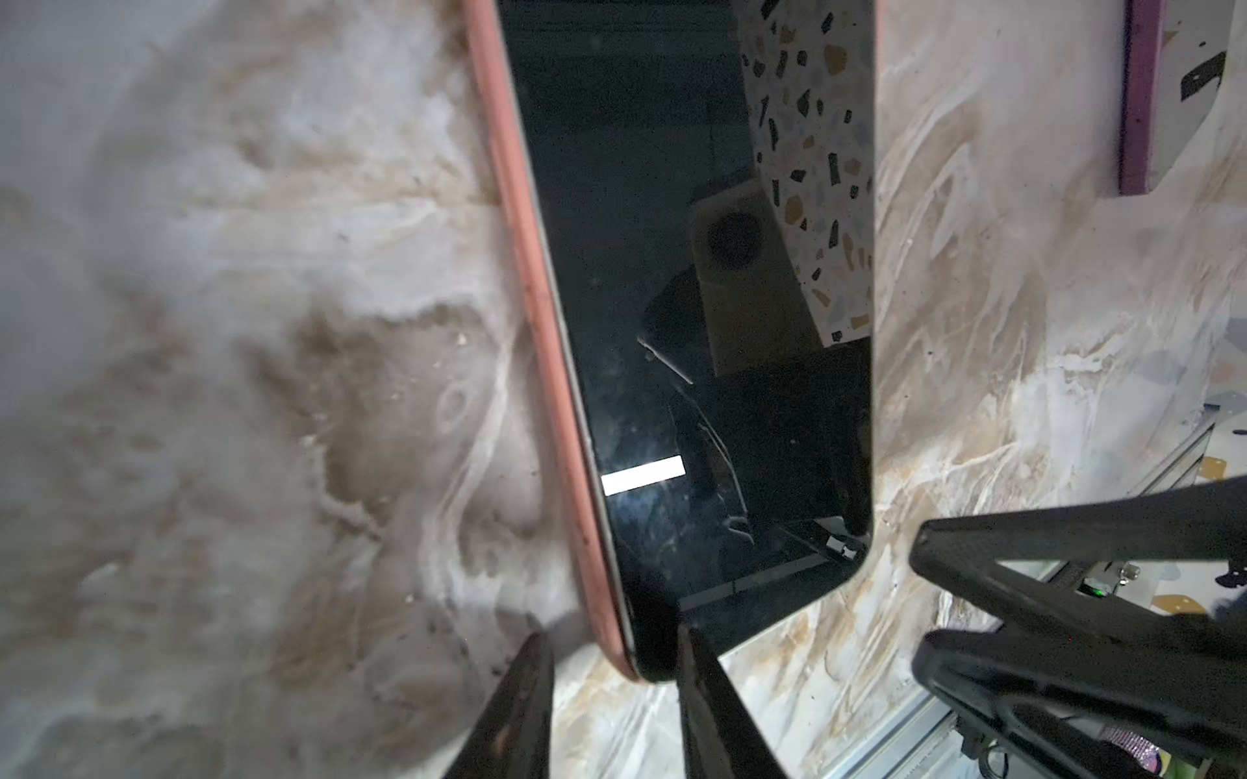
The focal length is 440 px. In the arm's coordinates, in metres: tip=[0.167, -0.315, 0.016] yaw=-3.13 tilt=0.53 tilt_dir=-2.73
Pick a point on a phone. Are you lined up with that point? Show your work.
Phone: pixel (682, 123)
Spot straight below the gripper: (610, 663)
Error right in the image ~ 0.015 m
Error up in the image ~ 0.099 m
Image right, in the arm's axes = (cos(yaw), sin(yaw)) = (cos(-3.13), sin(-3.13)) = (-1.000, -0.012)
Image up, in the arm's axes = (-sin(yaw), cos(yaw)) = (0.012, -1.000)
Move = error right * image right + error up * image up = 0.015 * (-1.000, -0.012) + 0.099 * (0.012, -1.000) = (-0.014, -0.099) m
Goal = tip + move = (0.167, -0.315) + (-0.014, -0.099) = (0.153, -0.414) m
Distance to move = sqrt((-0.014)**2 + (-0.099)**2) = 0.100 m
Lined up (within 0.02 m)? 0.100 >= 0.02, so no
